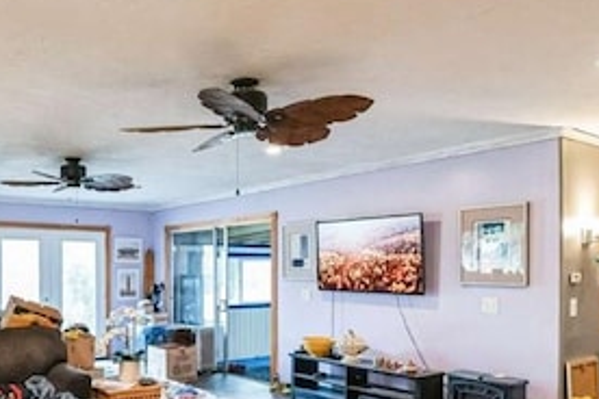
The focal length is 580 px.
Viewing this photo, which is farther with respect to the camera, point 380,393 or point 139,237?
point 139,237

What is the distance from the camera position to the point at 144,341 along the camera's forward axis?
7245 mm

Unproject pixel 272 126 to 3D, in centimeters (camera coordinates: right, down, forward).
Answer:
(-17, -36, 314)

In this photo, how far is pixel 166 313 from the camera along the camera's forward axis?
8351 mm

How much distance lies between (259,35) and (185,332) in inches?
203

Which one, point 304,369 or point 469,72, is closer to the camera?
point 469,72

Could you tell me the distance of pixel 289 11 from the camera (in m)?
2.50

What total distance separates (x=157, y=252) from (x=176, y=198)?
4.05ft

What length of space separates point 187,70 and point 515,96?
1.98m

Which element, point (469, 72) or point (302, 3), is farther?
point (469, 72)

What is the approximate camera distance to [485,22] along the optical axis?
275cm

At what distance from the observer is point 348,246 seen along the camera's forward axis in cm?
586

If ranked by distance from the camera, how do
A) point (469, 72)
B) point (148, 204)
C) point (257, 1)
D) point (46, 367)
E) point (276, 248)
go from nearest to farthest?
point (257, 1), point (469, 72), point (46, 367), point (276, 248), point (148, 204)

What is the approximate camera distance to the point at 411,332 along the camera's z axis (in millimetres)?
5382

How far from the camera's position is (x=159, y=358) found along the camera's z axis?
669 centimetres

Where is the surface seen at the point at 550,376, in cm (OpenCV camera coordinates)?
(181, 134, 453)

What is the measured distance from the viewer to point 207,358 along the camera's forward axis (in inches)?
291

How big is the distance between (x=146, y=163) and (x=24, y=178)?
1666 mm

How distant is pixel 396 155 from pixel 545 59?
2.25m

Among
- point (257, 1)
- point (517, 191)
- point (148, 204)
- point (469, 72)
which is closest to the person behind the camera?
point (257, 1)

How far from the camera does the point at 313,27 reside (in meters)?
2.67

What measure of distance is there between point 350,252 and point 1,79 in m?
3.67

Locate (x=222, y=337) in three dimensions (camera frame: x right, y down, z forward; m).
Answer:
(-1.05, 1.85, 7.50)
